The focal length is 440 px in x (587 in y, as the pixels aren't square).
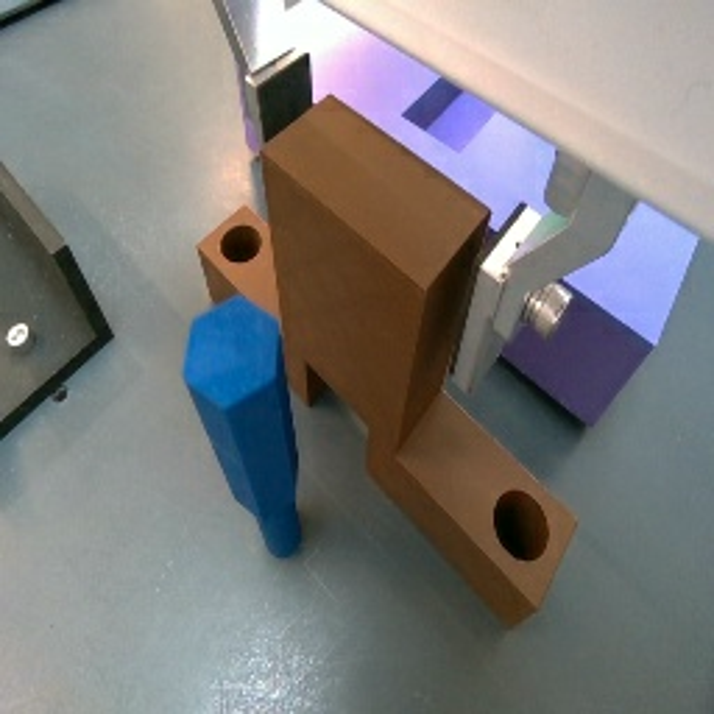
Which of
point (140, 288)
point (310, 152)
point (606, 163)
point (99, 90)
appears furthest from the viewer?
point (99, 90)

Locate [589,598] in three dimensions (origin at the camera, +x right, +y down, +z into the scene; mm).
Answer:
(95, 71, 170)

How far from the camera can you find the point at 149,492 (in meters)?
0.184

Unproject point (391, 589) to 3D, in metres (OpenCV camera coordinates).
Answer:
(0.017, 0.069, 0.170)

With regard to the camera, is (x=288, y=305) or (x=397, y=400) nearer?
(x=397, y=400)

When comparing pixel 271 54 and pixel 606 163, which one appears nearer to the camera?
pixel 606 163

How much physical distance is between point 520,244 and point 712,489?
159 millimetres

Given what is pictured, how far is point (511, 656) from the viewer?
6.31 inches

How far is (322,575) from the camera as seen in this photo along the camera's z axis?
0.171m

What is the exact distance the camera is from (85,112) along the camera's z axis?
296 millimetres

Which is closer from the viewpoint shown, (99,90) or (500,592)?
(500,592)

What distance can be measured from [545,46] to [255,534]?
0.524 ft

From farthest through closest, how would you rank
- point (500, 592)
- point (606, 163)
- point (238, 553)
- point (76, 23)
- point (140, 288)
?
point (76, 23), point (140, 288), point (238, 553), point (500, 592), point (606, 163)

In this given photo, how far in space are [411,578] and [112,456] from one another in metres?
0.134

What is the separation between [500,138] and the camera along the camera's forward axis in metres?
0.205

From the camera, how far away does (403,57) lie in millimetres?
234

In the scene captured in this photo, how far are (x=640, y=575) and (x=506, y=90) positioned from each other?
17.0 centimetres

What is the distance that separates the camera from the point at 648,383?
213 mm

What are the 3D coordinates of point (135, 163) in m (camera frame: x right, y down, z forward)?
(-0.136, -0.092, 0.275)

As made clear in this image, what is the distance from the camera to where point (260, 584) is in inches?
6.67

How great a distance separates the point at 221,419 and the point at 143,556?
10.7 centimetres

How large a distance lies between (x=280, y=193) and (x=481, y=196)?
0.098 meters

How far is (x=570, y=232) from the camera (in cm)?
9.1
